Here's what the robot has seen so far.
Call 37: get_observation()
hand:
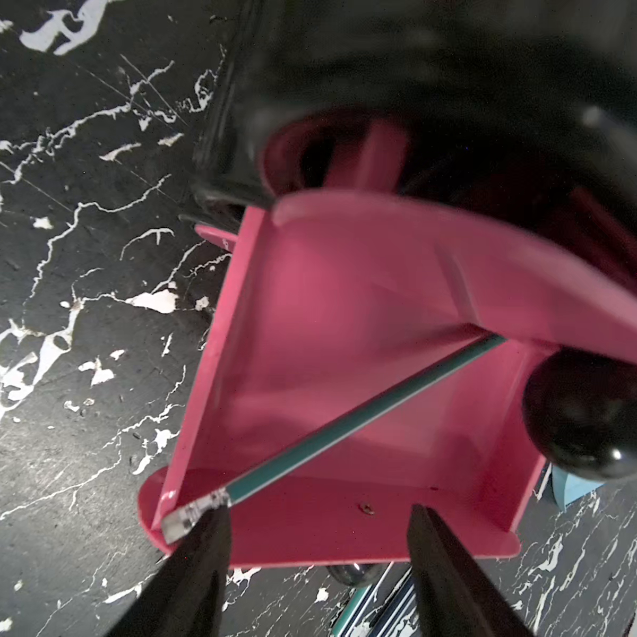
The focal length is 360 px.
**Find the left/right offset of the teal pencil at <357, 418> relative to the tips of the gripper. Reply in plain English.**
The off-center distance of the teal pencil at <357, 418> from the gripper centerline is 1.2 cm to the right.

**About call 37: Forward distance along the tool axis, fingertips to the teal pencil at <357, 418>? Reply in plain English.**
Moving straight along its axis, the tool tip reaches the level of the teal pencil at <357, 418> after 3.8 cm.

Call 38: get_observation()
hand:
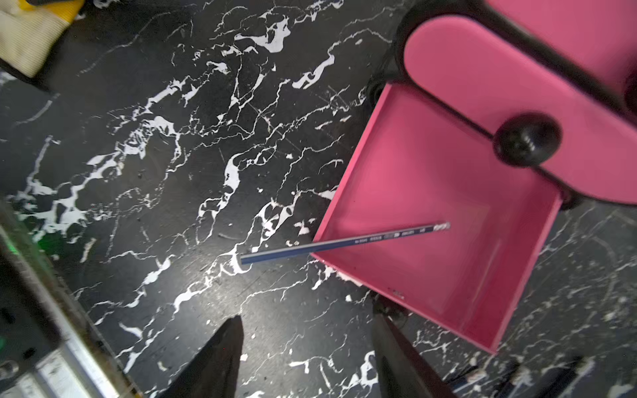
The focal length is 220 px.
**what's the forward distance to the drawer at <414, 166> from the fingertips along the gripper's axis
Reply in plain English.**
The along-axis distance from the fingertips to the drawer at <414, 166> works out to 14.5 cm.

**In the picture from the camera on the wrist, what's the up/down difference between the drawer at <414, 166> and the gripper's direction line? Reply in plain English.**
According to the wrist camera, the drawer at <414, 166> sits relative to the claw's center line at 2.1 cm up.

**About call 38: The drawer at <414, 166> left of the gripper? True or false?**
false

